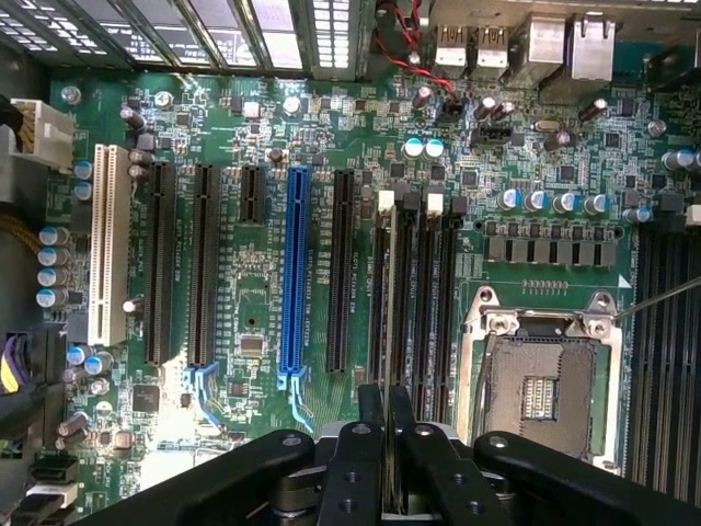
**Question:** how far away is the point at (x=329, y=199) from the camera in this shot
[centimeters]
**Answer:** ~19.8 centimeters.

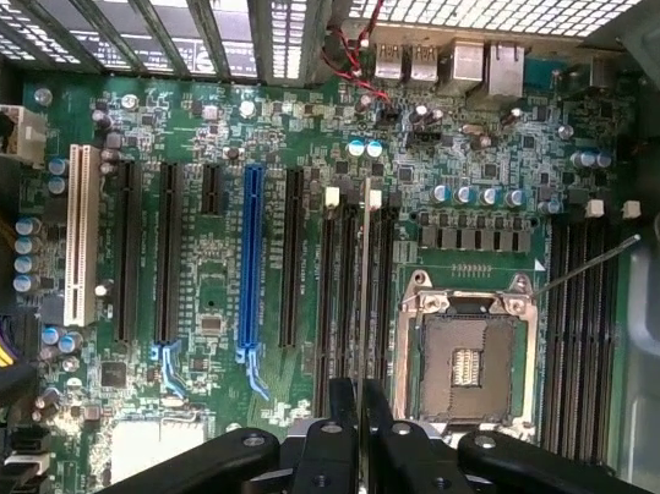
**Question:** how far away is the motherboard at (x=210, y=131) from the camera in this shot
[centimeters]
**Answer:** ~24.2 centimeters.

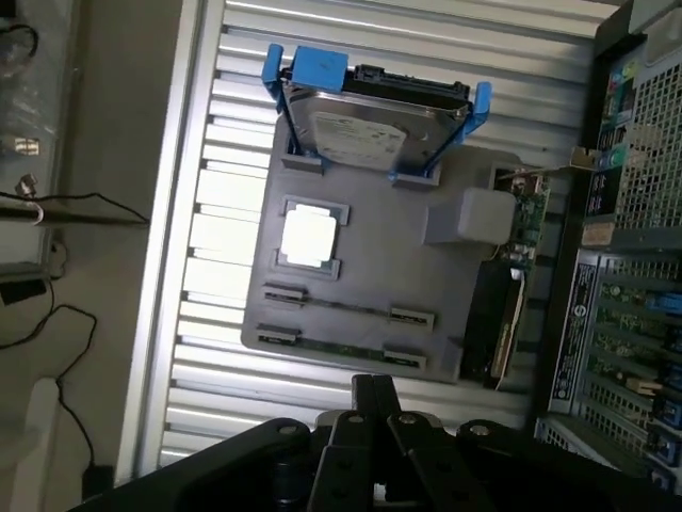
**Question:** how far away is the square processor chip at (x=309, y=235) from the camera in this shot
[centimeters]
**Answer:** ~35.3 centimeters.

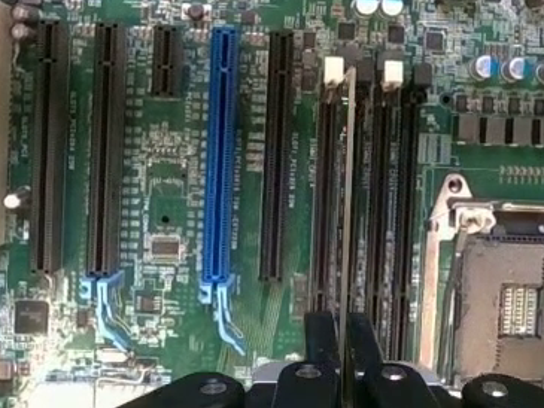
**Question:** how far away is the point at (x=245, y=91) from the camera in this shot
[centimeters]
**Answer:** ~21.5 centimeters.

